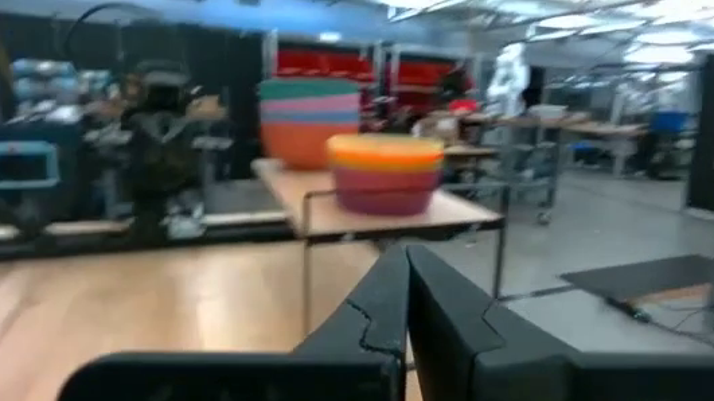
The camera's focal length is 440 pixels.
(1) i need the depth for the point at x=652, y=62
Solution: about 506 cm
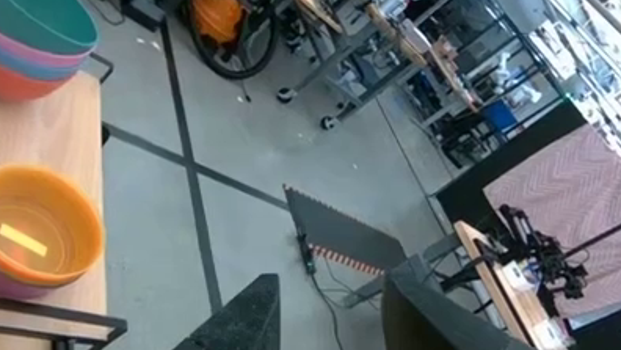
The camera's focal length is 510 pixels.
(2) i need the depth for the point at x=24, y=192
Solution: about 46 cm
